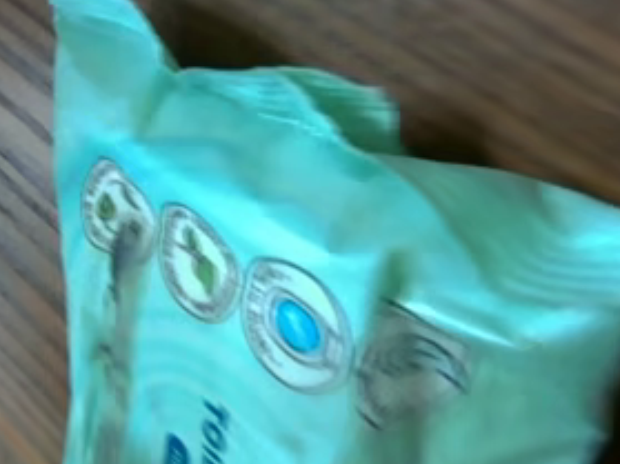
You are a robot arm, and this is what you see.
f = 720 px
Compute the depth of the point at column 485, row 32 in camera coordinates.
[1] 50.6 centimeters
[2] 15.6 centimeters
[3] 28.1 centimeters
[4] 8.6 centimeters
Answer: 4
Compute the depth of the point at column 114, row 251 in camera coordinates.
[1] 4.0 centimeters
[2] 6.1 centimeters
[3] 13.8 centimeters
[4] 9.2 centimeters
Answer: 4
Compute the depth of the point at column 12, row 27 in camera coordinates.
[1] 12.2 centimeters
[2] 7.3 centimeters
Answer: 1
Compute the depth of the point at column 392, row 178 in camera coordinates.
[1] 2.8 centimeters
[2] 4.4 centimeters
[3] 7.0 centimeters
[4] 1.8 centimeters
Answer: 3
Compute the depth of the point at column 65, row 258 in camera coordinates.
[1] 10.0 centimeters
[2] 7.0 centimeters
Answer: 1
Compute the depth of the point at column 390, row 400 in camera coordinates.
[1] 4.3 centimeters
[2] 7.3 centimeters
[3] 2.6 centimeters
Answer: 2
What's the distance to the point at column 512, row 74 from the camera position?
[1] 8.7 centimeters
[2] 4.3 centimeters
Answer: 1
